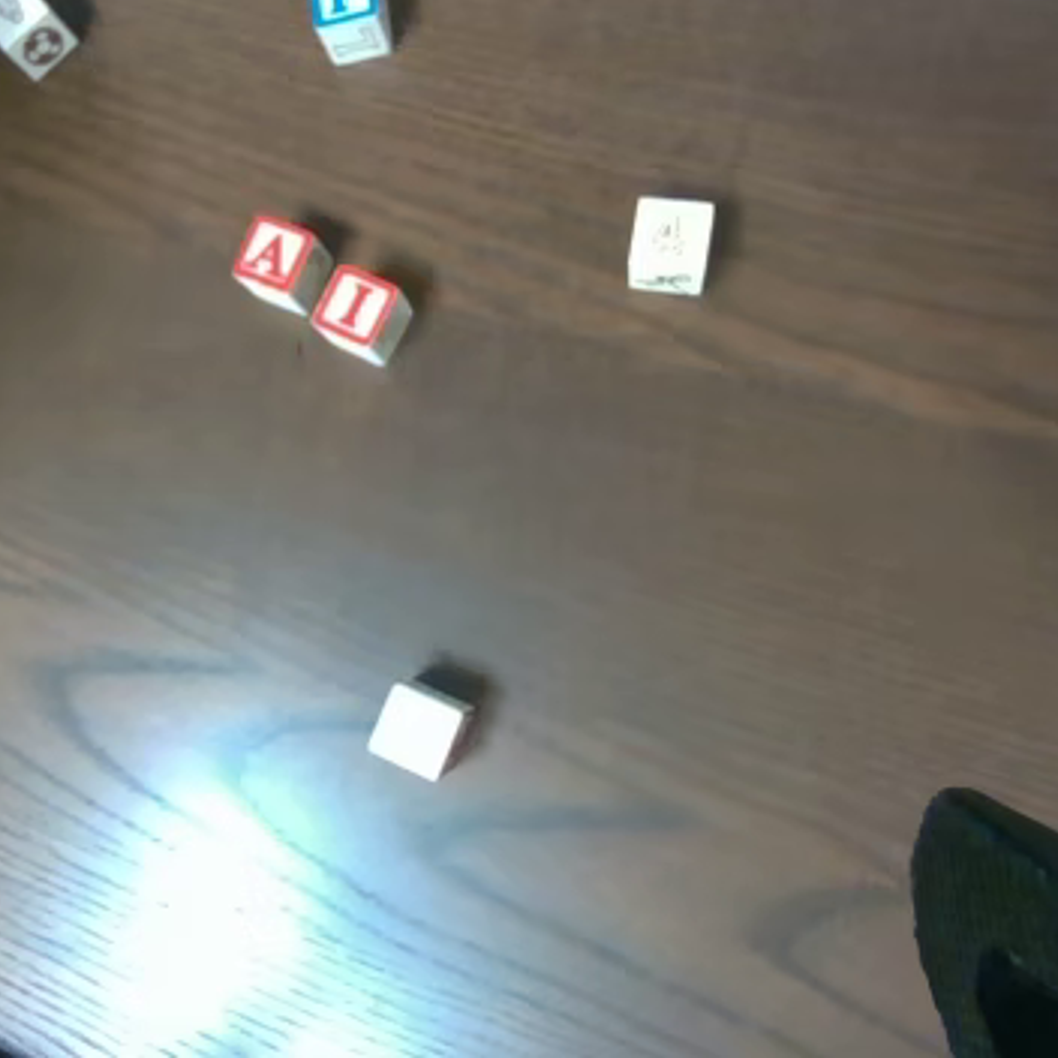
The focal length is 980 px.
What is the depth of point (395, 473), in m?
0.435
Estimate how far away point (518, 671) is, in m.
0.412
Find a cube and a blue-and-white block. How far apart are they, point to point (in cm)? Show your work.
Cube: at (362, 311), depth ≈ 41.6 cm
Blue-and-white block: at (344, 31), depth ≈ 44.3 cm
Difference in the image plane ≈ 13.4 cm
Depth difference = 44.3 - 41.6 = 2.7 cm
Distance = √(difference in the image plane² + depth difference²) = √(13.4² + 2.7²) = 13.7 cm
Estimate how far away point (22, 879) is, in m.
0.447
